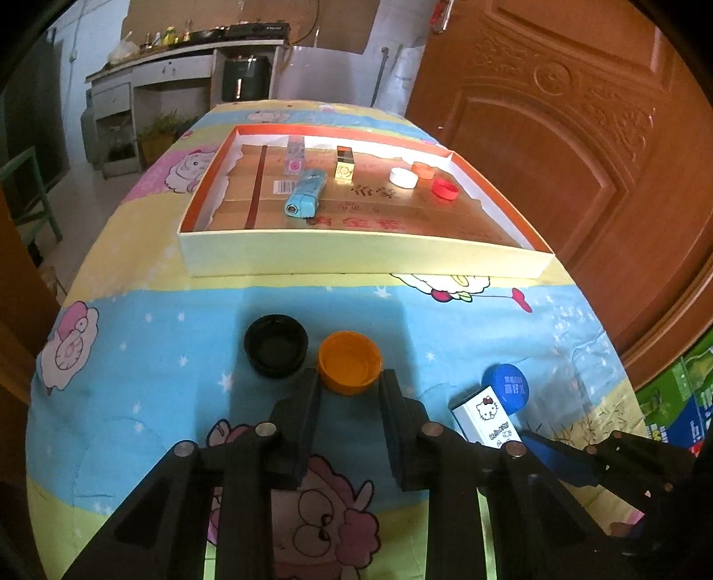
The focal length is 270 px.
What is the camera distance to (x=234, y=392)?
11.4 cm

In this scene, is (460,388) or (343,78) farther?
(343,78)

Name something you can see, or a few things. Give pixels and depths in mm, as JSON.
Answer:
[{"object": "shallow tray", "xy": [357, 259], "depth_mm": 166}, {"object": "black cap", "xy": [276, 345], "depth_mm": 128}, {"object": "orange cap", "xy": [350, 362], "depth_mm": 127}, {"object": "pale blue lighter", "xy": [305, 200], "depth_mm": 185}, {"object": "cartoon cloth", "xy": [147, 339], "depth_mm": 116}]

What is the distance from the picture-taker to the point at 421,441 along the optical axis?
0.247ft

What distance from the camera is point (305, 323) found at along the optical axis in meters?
0.146

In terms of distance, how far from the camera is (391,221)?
21.3 centimetres

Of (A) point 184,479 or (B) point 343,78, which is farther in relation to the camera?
(B) point 343,78

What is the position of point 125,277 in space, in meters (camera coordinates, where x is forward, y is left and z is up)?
(0.136, 0.150, 0.018)

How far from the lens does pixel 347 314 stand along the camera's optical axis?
0.156m

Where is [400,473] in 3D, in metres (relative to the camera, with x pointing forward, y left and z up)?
(0.070, -0.014, -0.049)

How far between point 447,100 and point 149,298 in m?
0.806

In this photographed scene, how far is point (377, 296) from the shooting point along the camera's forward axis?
169 millimetres

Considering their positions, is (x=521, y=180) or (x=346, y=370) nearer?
(x=346, y=370)

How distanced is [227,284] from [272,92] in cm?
149.0

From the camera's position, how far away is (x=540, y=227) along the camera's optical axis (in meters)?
0.495

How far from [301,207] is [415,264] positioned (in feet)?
0.291

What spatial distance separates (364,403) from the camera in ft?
0.412

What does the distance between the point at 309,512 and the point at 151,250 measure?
0.189 meters
